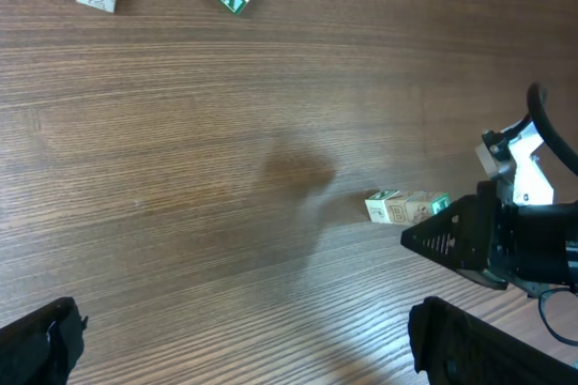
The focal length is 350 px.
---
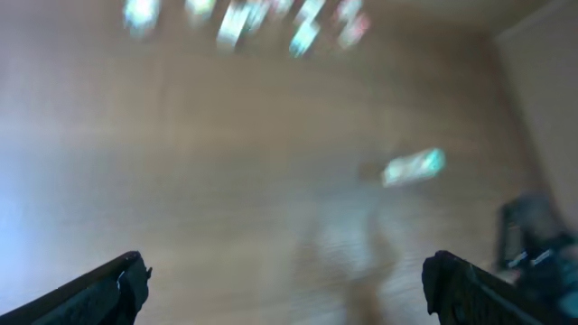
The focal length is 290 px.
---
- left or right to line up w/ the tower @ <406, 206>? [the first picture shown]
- right
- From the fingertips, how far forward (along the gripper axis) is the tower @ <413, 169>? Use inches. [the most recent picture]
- 13.7 inches
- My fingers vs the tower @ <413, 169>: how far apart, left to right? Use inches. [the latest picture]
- 7.8 inches to the right
